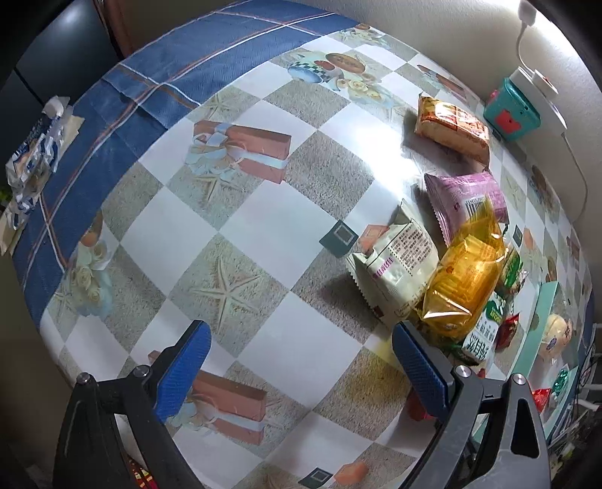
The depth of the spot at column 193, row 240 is 6.1in.
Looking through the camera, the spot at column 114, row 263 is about 5.7in away.
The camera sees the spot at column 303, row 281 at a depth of 6.2in.
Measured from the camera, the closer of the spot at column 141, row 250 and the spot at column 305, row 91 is the spot at column 141, row 250.
